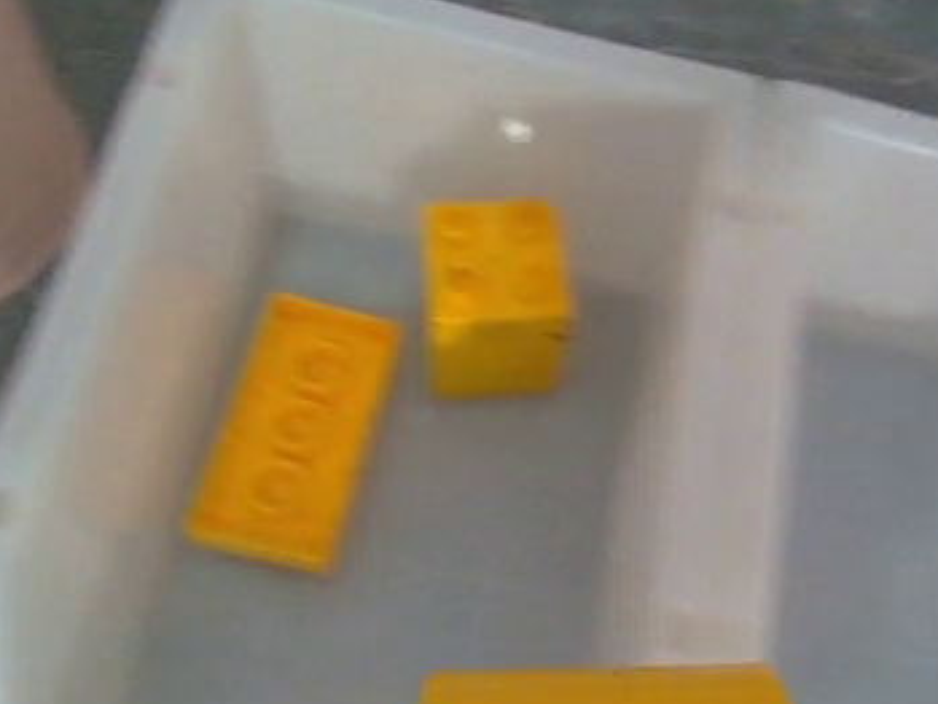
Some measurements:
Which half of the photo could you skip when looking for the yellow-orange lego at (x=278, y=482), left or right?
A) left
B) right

B) right

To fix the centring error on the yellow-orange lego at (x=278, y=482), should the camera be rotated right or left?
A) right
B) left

B) left

